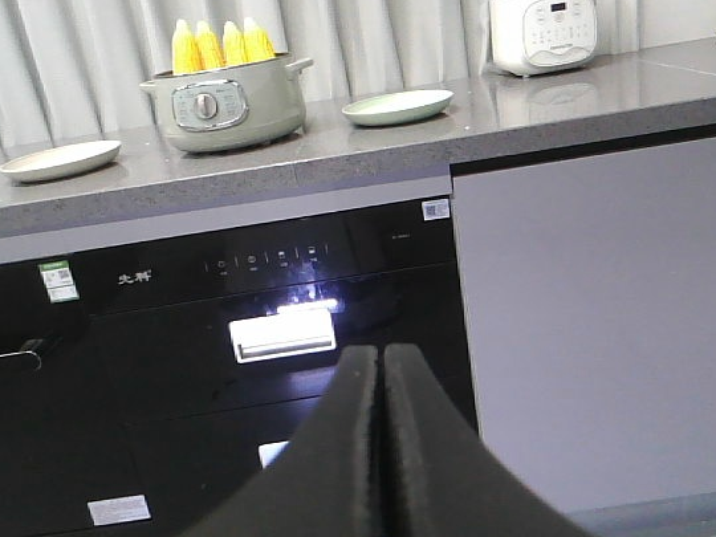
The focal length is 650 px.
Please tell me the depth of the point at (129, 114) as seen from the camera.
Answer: approximately 158.4 cm
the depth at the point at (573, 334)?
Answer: approximately 108.0 cm
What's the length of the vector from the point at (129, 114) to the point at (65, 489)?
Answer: approximately 84.7 cm
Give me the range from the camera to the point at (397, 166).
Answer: approximately 96.2 cm
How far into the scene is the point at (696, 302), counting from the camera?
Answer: approximately 105.1 cm
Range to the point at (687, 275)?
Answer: approximately 103.2 cm
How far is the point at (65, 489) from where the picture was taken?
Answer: approximately 120.3 cm
